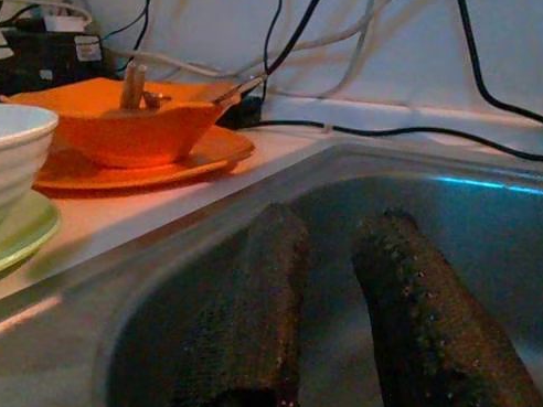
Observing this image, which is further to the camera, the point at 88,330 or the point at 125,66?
the point at 125,66

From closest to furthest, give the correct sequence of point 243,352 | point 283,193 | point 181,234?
point 243,352
point 181,234
point 283,193

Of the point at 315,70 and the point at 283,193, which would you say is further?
the point at 315,70

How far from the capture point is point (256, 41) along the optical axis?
1.814ft

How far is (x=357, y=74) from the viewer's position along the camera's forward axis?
20.04 inches

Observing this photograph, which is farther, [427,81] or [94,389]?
[427,81]

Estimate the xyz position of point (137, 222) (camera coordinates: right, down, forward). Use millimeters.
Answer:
(-90, 13, 307)

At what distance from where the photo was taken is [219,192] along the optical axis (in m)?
0.361

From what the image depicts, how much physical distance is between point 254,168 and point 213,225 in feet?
0.419

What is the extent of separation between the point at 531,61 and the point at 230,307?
44.7 centimetres

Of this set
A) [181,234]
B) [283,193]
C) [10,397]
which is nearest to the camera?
[10,397]

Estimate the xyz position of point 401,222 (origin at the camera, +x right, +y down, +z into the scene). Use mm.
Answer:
(27, 4, 89)

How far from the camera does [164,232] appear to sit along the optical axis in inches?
11.31

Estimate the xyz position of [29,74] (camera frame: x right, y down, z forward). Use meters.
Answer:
(-0.352, -0.189, 0.661)

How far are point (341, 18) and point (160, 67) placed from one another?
30.3cm

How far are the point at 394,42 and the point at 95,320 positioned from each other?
0.411 metres

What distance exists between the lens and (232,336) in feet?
0.203

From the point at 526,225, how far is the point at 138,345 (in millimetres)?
329

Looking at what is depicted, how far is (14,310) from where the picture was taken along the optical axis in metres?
0.205

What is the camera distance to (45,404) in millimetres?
155

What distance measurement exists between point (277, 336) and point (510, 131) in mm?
448

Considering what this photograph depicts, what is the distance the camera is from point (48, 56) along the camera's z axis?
0.654 meters

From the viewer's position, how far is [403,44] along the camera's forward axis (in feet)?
1.522
